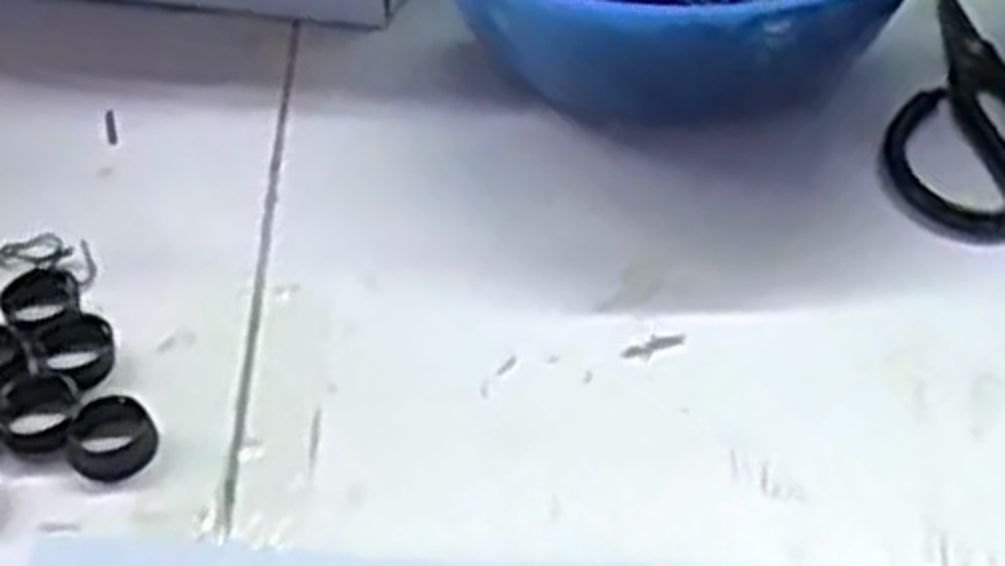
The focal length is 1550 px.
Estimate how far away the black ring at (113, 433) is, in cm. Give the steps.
Endpoints: (66, 438), (159, 438)
Actual size ≈ 3.1 cm
Size in the image = 159 - 66 = 93 px
Depth = focal length * actual size / size in the image = 1550 * 3.1 / 93 = 51.7 cm
